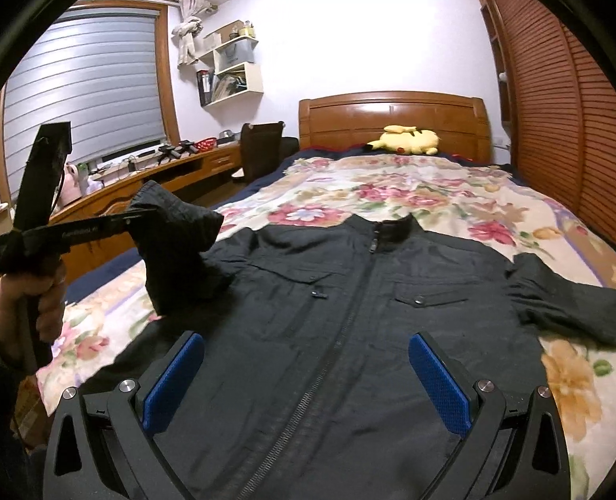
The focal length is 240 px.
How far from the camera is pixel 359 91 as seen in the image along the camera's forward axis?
1.60m

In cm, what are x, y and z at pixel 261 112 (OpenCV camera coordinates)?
(-39.6, -118.5, 188.8)

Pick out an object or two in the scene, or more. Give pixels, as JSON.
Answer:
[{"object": "bed", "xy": [485, 200]}, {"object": "zip", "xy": [302, 407]}]

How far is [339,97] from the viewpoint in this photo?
163.8 centimetres

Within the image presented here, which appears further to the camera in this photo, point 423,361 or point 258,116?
point 258,116

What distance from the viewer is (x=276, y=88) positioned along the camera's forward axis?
176.3 centimetres

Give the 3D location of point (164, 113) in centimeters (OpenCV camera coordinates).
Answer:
(-117.3, -113.7, 157.6)

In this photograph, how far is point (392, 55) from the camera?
4.564 feet

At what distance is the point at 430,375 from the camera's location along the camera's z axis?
0.08 meters

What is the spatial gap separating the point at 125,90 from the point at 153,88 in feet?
0.92

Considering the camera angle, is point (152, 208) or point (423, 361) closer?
point (423, 361)

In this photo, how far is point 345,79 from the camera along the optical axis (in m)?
1.59

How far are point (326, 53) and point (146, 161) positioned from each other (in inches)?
62.20

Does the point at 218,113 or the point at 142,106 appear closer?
the point at 142,106

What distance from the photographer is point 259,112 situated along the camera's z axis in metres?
1.89

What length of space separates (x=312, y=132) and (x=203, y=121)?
1088mm

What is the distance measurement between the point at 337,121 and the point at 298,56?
0.71 meters

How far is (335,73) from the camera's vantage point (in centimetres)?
159.2
